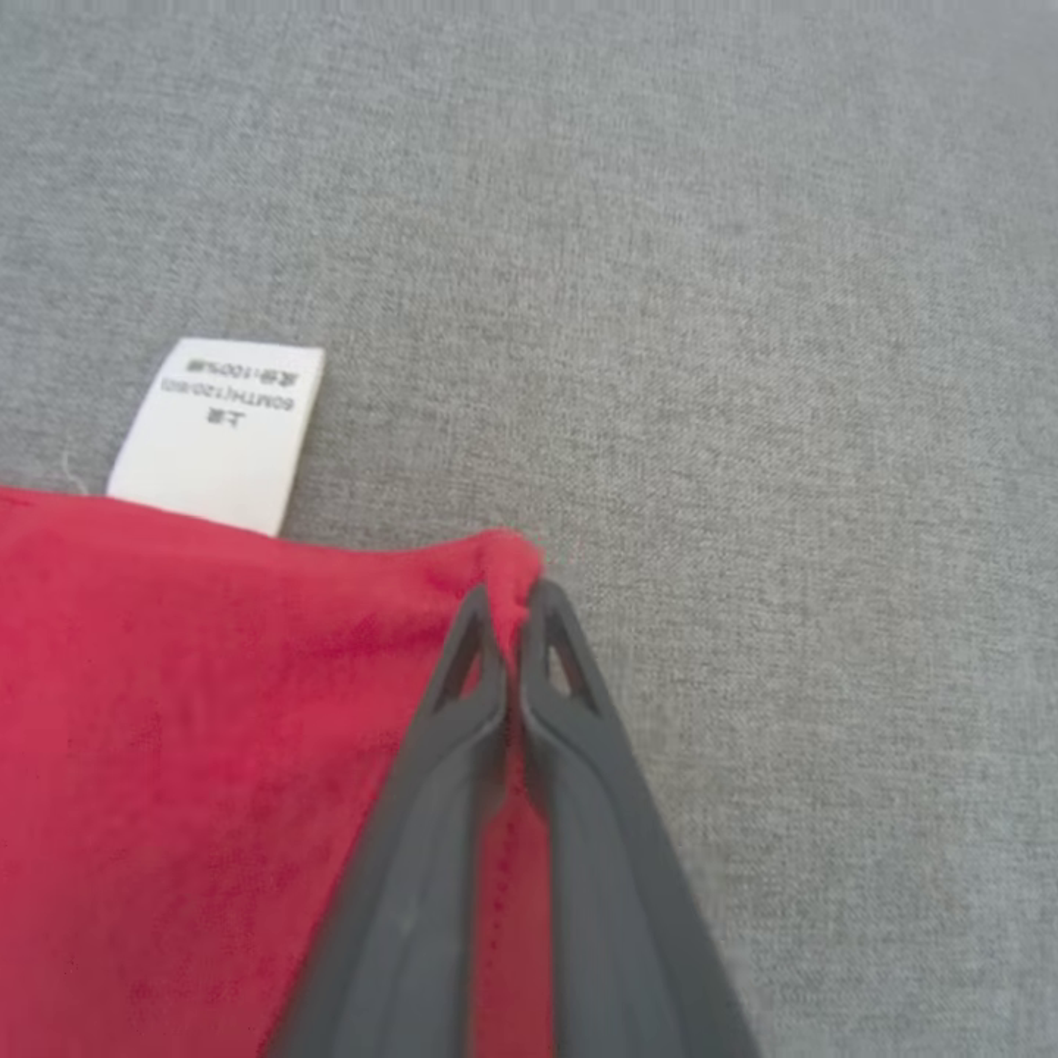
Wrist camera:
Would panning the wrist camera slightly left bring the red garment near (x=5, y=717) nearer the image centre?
yes
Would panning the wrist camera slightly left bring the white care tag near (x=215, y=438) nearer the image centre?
yes
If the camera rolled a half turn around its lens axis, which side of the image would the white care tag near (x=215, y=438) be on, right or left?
right
